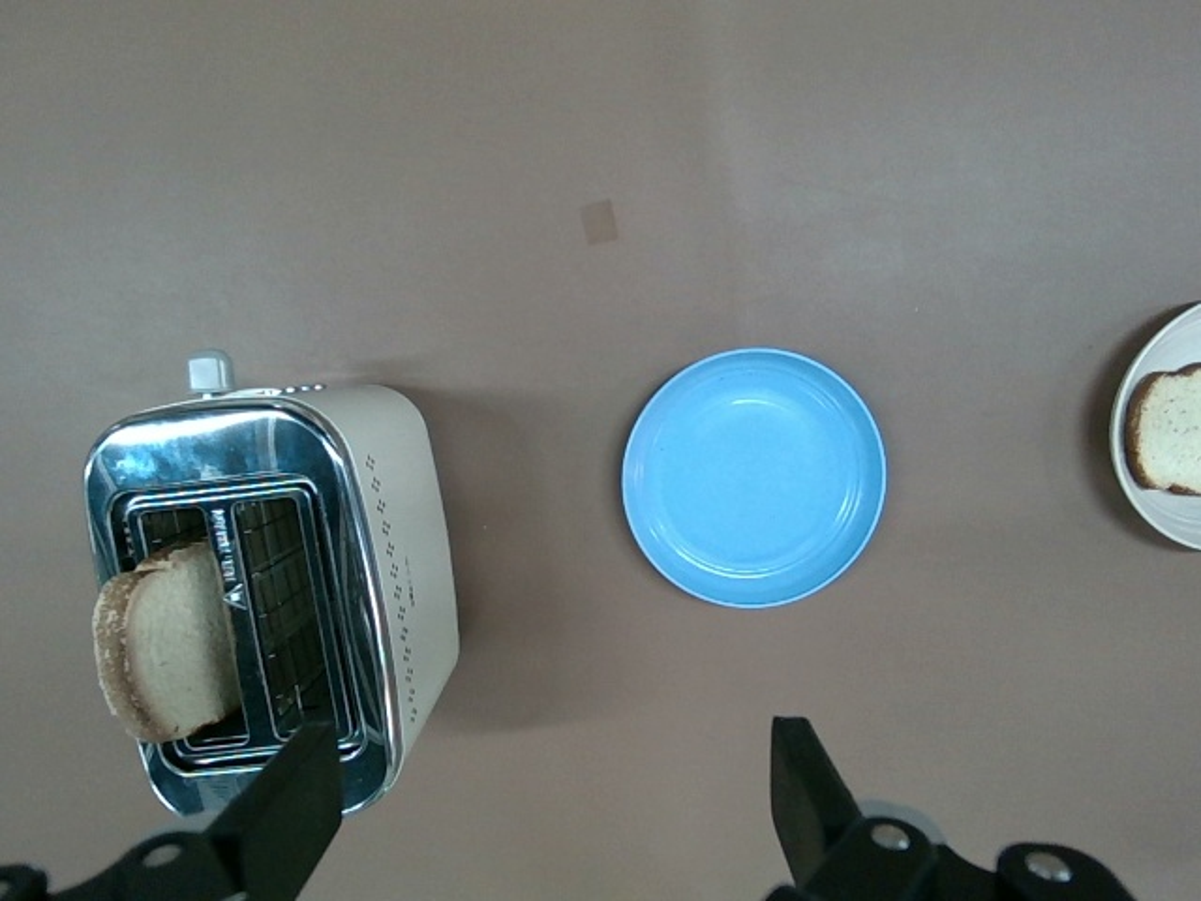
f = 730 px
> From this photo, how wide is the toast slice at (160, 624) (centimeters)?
Around 6.8 centimeters
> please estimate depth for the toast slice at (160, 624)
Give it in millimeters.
Around 376 millimeters
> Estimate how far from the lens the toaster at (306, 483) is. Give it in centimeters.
Around 38.8 centimeters
